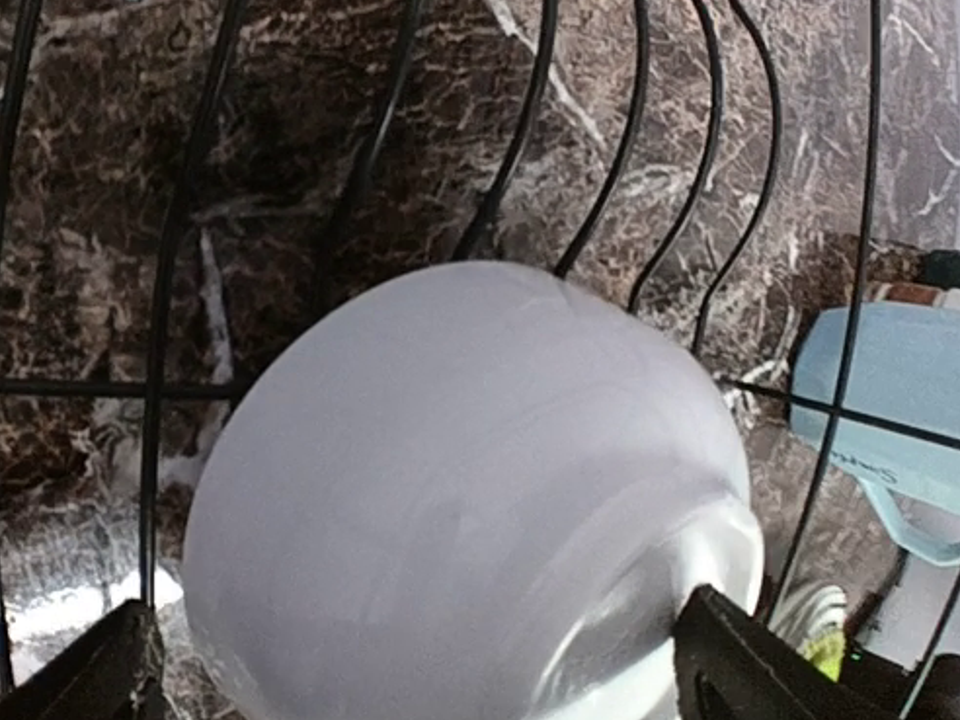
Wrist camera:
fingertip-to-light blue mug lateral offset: Right 7.8 inches.
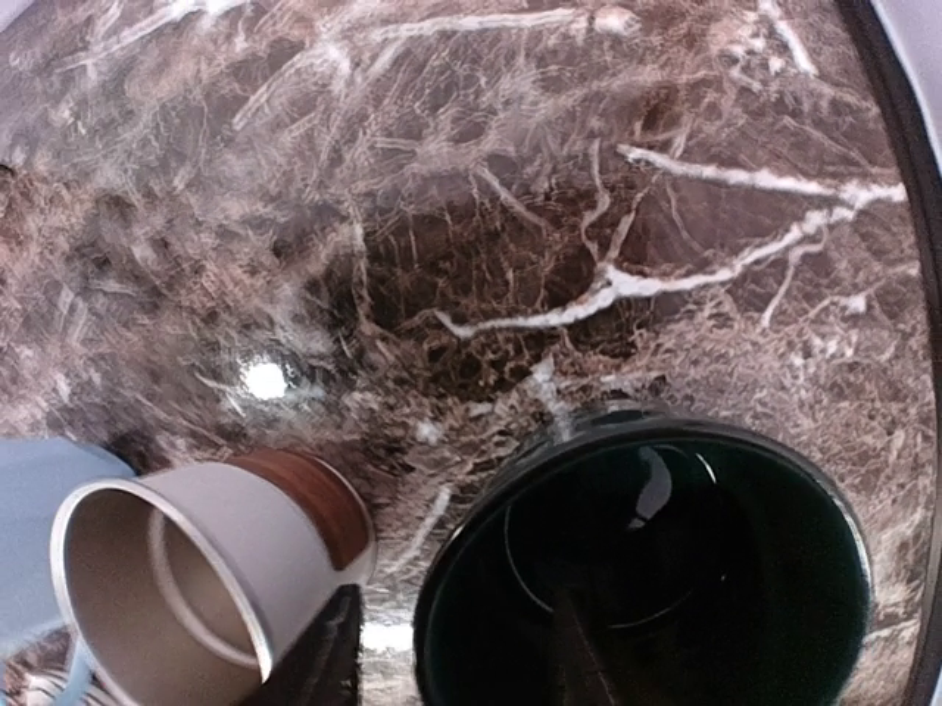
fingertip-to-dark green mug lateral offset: Right 2.5 inches.
